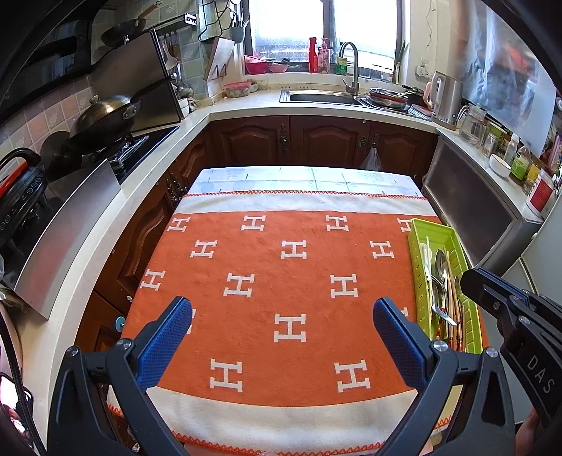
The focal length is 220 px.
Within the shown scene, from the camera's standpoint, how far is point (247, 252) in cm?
39.5

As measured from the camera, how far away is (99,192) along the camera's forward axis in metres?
0.335

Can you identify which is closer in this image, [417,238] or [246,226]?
[417,238]

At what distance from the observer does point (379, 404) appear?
8.05 inches

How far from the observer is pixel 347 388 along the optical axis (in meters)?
0.228

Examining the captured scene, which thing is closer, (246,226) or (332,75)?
(246,226)

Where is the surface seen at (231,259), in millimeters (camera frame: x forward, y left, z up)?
(384, 87, -38)

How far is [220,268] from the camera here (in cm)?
37.1

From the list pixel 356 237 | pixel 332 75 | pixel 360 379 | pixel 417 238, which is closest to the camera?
pixel 360 379

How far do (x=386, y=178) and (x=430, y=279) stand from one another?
380mm

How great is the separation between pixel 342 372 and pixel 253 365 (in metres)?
0.124

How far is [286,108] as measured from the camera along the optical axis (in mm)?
776

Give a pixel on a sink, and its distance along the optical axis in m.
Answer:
(319, 96), 1.006 m

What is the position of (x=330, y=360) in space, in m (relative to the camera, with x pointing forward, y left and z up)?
(0.260, -0.071, -0.170)

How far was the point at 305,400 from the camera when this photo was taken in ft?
0.732

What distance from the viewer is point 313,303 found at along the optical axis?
1.057ft

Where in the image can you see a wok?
[105,112]

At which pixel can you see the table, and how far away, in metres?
(301, 175), 0.575 metres

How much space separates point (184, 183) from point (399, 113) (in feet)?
3.309

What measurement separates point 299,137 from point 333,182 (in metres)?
0.441
